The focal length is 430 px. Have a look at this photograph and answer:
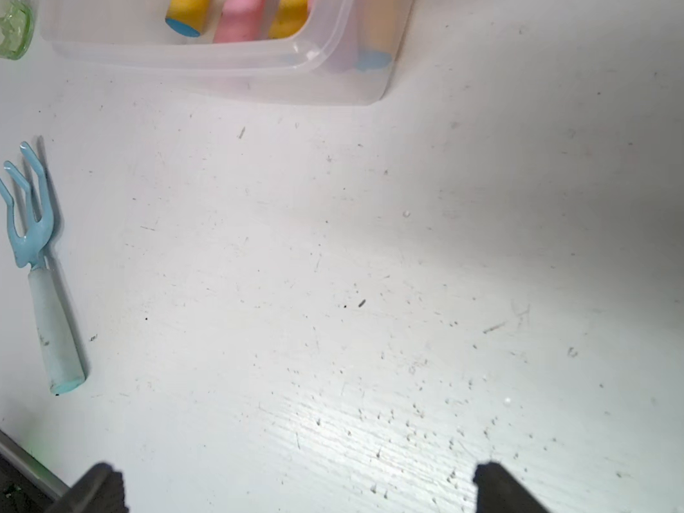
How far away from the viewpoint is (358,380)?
0.803ft

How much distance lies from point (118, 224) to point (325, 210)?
185mm

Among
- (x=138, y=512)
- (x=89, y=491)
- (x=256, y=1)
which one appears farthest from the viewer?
(x=138, y=512)

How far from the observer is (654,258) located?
19.7cm

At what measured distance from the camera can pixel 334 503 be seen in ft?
0.812

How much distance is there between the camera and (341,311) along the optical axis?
0.250m

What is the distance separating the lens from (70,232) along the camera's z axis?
1.159 feet

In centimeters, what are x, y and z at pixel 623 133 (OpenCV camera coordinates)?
(12.0, -5.0, 20.2)

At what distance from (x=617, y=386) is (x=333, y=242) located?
0.144 m

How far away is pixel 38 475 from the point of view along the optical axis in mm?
352

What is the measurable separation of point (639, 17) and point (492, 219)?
9.9 cm

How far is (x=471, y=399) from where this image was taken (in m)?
0.222

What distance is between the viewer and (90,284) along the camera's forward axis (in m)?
0.339

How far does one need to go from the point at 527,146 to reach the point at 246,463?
0.759 ft

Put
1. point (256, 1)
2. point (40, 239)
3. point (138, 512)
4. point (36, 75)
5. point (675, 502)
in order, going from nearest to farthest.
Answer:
point (675, 502), point (256, 1), point (138, 512), point (40, 239), point (36, 75)

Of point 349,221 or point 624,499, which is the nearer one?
point 624,499

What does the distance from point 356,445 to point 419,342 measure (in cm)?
6.5

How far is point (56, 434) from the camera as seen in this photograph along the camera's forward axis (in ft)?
1.144

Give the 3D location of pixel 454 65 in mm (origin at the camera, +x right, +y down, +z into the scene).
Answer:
(57, -93, 231)

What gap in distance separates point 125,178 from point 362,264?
0.693 feet

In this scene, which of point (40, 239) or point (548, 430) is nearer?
point (548, 430)

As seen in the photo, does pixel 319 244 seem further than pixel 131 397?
No

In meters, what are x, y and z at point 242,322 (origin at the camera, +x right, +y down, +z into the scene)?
(-0.065, 0.039, 0.276)
